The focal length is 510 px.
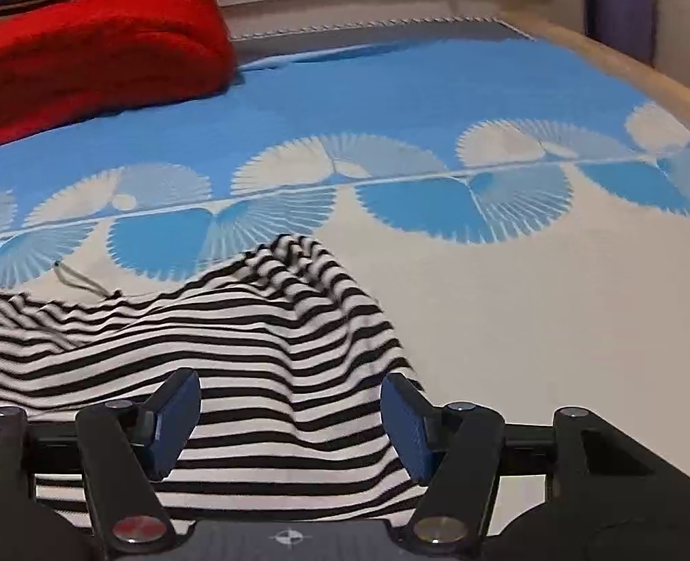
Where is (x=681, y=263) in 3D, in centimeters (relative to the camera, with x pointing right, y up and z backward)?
(35.7, 1.4, -45.4)

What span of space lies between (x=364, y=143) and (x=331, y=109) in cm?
16.2

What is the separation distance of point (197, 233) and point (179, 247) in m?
0.031

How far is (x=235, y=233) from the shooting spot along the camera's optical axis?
1.799ft

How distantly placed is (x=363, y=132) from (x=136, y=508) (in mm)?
731

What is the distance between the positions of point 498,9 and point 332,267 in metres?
1.356

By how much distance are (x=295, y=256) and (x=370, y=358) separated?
11.1 cm

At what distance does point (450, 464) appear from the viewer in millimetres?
76

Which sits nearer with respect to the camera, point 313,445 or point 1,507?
point 1,507

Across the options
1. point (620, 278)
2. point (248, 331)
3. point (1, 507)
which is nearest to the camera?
point (1, 507)

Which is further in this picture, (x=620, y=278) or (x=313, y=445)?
(x=620, y=278)

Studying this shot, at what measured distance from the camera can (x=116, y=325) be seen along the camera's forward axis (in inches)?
14.90

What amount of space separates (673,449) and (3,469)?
1.265 feet

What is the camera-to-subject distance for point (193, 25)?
2.920 ft

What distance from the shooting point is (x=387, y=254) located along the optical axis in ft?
1.639

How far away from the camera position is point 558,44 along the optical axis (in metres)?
1.117

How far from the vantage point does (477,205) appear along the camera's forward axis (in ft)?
1.841

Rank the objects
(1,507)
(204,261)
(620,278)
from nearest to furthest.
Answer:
1. (1,507)
2. (620,278)
3. (204,261)

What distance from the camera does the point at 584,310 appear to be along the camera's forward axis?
1.371 ft

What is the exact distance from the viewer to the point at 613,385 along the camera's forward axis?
1.148 ft

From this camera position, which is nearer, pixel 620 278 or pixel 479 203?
pixel 620 278

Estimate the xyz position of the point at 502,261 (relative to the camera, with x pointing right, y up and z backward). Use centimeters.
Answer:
(15.4, 1.8, -47.9)

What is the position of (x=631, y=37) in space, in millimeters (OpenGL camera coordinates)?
(803, 647, -1120)
